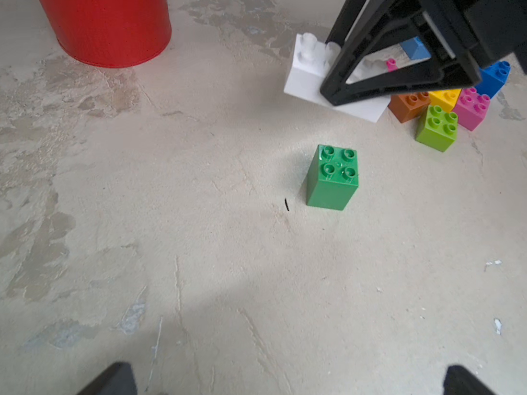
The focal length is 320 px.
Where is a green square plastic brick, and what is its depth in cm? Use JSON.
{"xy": [334, 165], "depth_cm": 24.0}
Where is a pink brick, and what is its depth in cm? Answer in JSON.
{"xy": [471, 107], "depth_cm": 33.6}
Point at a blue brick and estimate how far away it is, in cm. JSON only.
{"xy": [490, 85], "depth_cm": 34.5}
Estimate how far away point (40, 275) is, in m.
0.210
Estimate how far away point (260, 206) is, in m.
0.258
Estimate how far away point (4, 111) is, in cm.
26.2
